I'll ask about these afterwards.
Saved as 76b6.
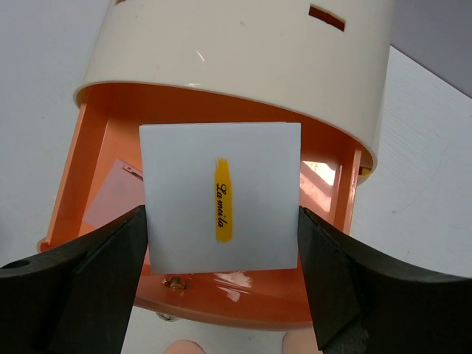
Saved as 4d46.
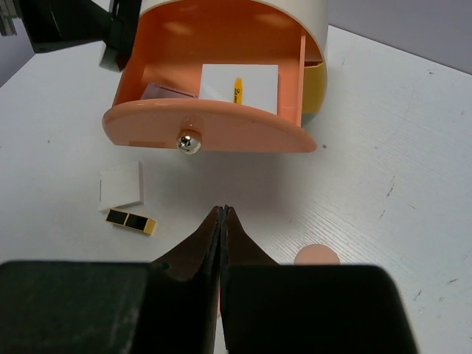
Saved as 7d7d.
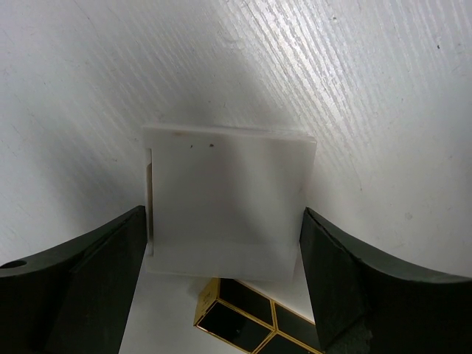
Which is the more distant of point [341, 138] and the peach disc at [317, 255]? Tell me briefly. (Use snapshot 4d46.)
Point [341, 138], by depth.
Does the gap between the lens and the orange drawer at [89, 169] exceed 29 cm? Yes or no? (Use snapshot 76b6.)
No
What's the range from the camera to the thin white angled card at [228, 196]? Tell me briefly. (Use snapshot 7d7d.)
The thin white angled card at [228, 196] sits about 13.1 cm away.
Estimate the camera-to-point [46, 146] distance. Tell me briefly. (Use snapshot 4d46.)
About 57.4 cm.
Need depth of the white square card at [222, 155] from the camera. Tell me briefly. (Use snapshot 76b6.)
Roughly 13.4 cm from the viewpoint.
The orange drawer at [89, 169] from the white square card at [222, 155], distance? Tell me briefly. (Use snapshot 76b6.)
approx 13.0 cm
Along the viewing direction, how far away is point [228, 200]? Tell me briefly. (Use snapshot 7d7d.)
The depth is 13.2 cm.
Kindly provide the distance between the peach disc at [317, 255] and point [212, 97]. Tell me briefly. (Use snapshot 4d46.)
Roughly 24.5 cm in a straight line.
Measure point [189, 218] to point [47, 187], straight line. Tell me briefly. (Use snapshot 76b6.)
~37.8 cm
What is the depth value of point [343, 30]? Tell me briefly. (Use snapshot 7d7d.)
Close to 11.9 cm.
